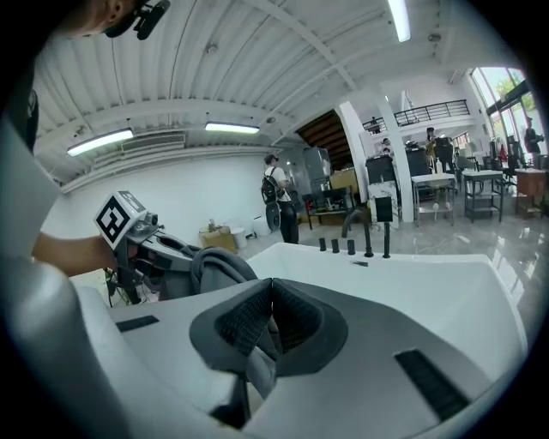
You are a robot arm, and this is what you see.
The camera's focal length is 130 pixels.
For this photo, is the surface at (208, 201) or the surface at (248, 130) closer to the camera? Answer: the surface at (248, 130)
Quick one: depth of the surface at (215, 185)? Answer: approx. 3.22 m
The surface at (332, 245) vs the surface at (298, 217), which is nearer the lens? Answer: the surface at (332, 245)
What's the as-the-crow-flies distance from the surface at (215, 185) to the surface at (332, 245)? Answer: approx. 3.28 m
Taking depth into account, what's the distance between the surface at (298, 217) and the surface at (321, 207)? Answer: approx. 0.81 m
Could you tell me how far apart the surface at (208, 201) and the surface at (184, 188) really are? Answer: approx. 0.70 m
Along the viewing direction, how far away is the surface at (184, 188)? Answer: approx. 2.71 m
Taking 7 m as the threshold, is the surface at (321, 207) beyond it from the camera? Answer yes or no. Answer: no
